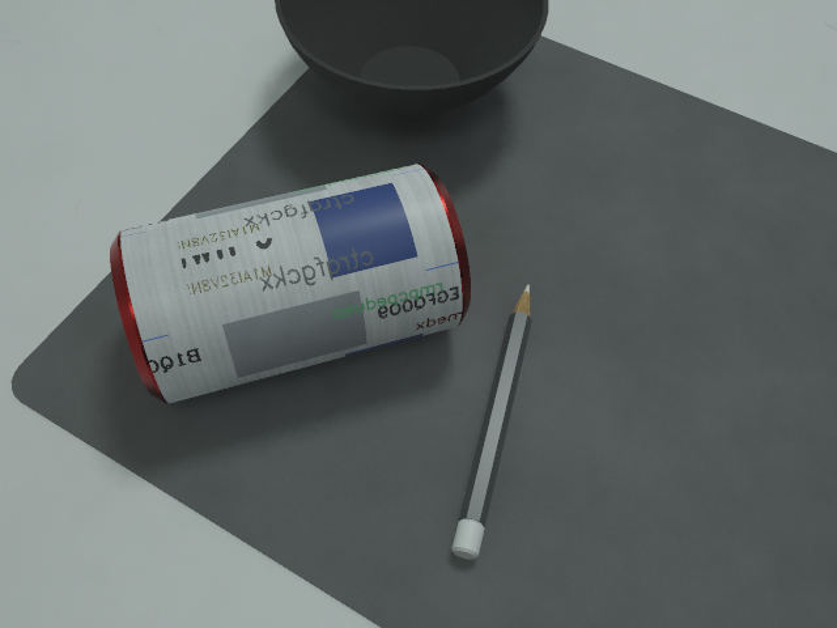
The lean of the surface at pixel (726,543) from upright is 90°.
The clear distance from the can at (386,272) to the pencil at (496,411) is 0.021 metres.
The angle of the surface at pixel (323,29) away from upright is 38°.
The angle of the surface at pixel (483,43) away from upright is 41°.
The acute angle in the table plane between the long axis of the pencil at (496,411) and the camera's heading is 12°.
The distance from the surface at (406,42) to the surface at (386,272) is 0.191 metres.
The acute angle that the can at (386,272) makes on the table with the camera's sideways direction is 18°.
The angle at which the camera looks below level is 58°.
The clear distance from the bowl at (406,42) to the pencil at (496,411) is 0.086 metres.
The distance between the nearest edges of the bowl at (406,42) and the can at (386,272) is 0.037 metres.
